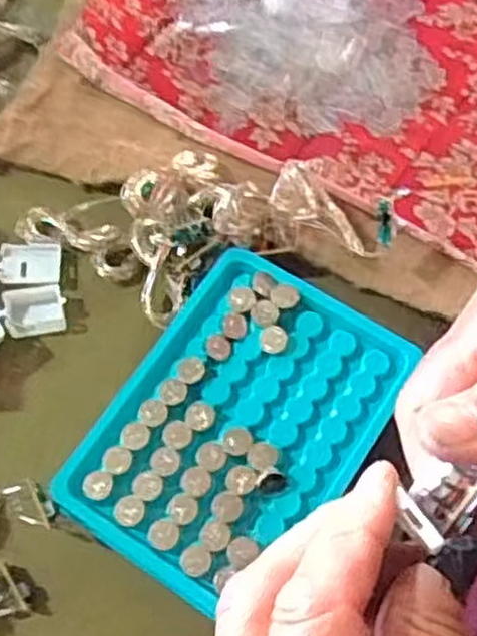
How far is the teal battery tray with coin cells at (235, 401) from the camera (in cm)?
31.8
